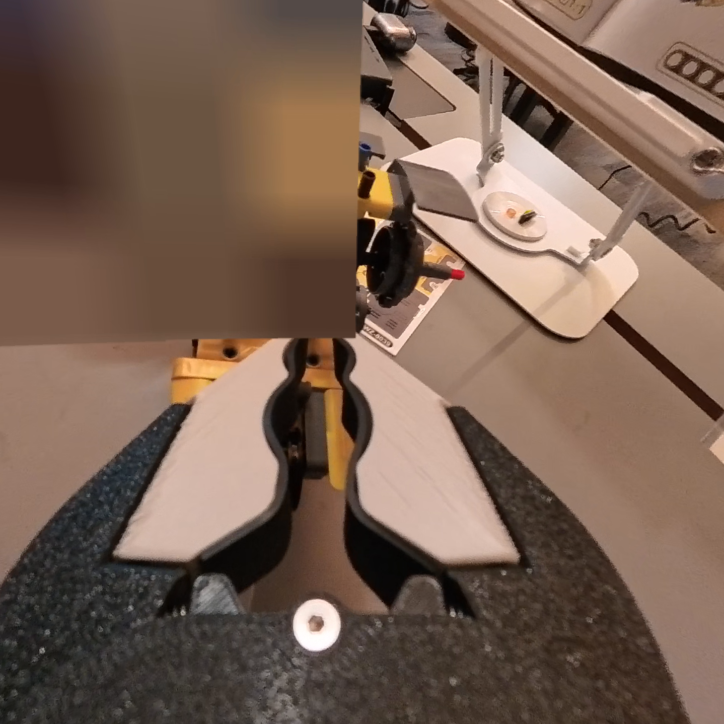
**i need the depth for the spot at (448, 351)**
Approximately 285 millimetres.

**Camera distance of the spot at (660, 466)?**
It's about 288 millimetres away.

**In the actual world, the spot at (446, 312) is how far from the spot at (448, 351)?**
It comes to 35 millimetres.

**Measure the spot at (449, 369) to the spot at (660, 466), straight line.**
I'd say 154 millimetres.

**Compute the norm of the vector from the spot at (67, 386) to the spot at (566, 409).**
Somewhere around 304 millimetres.

